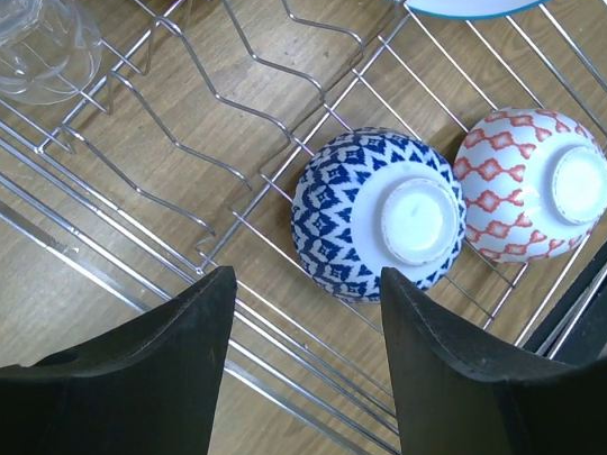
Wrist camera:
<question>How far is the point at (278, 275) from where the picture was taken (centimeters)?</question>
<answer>Close to 30.7 centimeters.</answer>
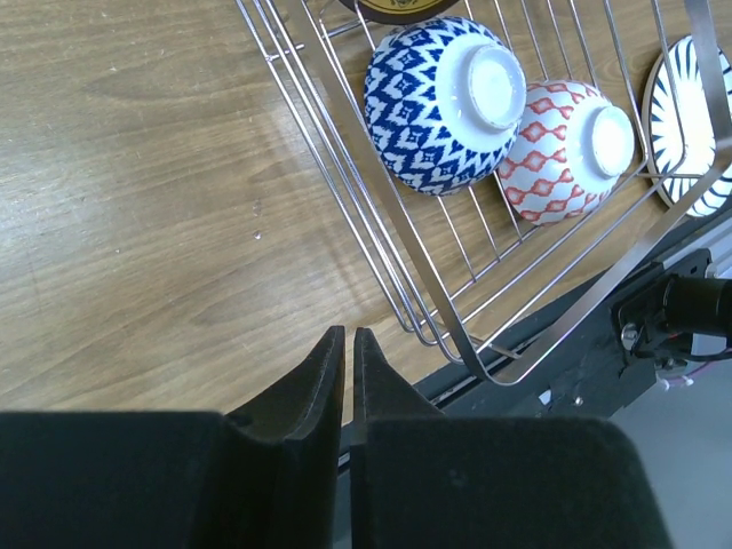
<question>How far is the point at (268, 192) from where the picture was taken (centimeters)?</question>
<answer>Close to 28.3 centimeters.</answer>
